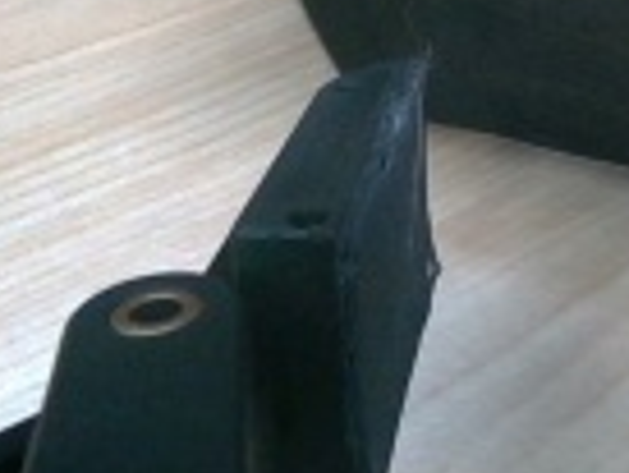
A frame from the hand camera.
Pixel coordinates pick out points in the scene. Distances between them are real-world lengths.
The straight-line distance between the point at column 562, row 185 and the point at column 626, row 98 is 0.024 metres.
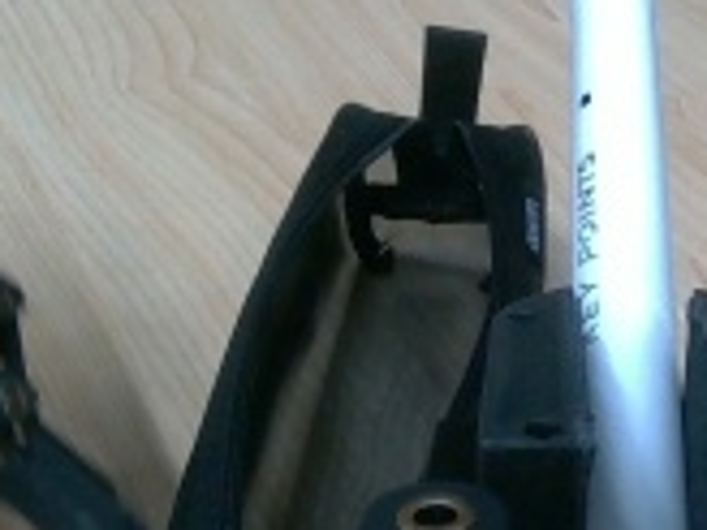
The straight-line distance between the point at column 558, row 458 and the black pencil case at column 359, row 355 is 0.220 metres.
